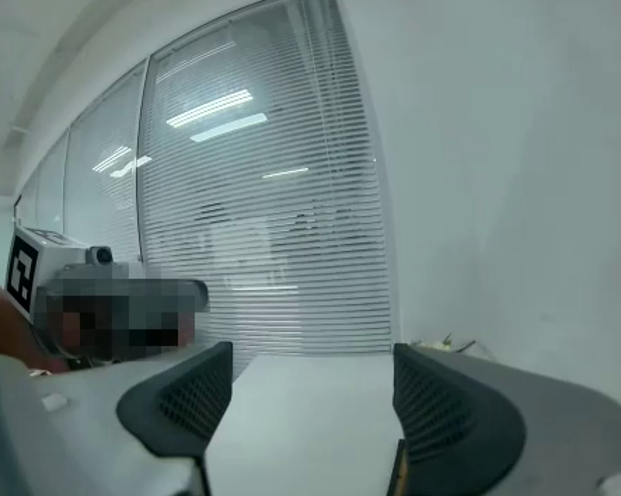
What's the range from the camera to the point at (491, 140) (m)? 0.557 m.
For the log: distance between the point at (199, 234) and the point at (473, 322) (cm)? 109.6 cm.
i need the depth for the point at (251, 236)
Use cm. 77.2 cm.
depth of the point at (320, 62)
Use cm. 67.7 cm.
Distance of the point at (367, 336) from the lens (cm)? 70.2 cm.
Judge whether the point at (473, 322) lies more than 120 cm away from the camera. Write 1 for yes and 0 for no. 0
